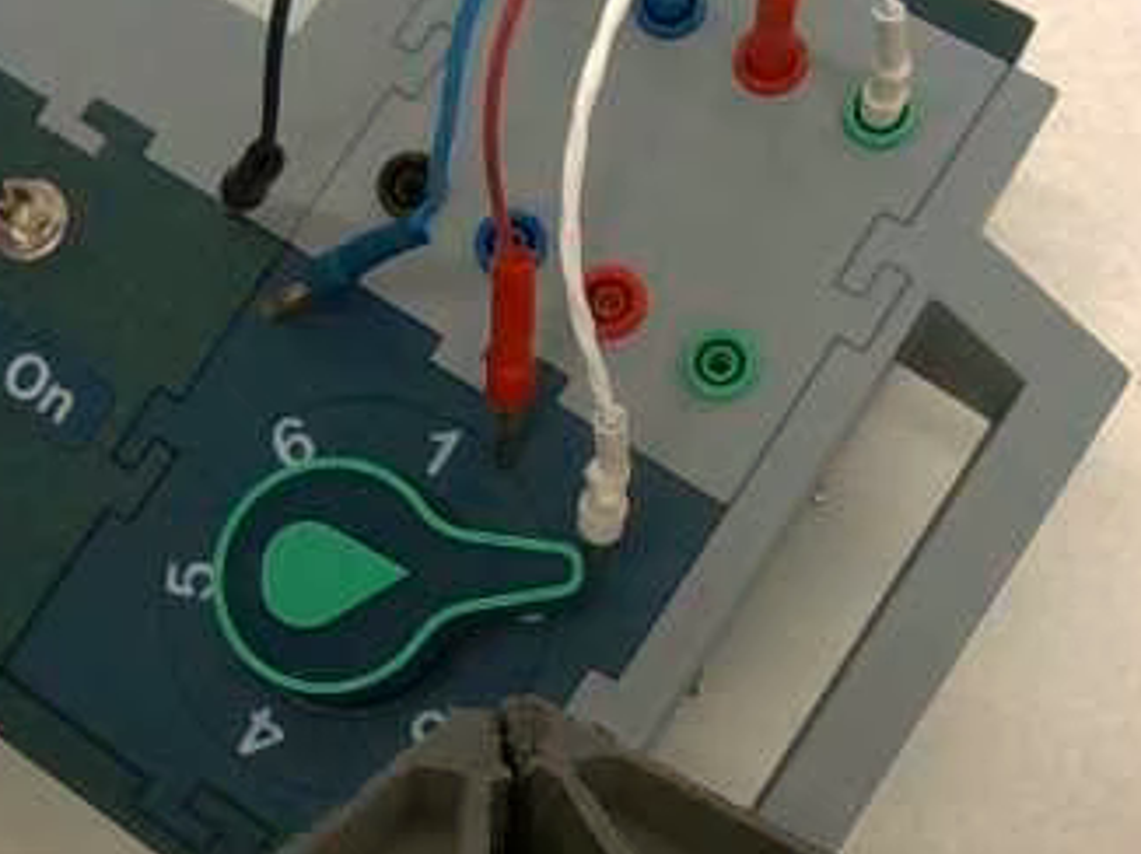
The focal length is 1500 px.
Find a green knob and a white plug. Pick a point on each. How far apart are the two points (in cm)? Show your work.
Green knob: pixel (341, 579), depth ≈ 25.6 cm
White plug: pixel (607, 498), depth ≈ 24.2 cm
Offset across the image ≈ 4.6 cm
Depth offset = 25.6 − 24.2 = 1.4 cm
Total distance = √(offset across the image² + depth offset²) = √(4.6² + 1.4²) = 4.8 cm
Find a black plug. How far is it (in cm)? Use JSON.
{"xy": [253, 173], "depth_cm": 27.2}
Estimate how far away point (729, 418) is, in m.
0.271
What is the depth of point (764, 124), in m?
0.281
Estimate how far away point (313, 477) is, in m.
0.261
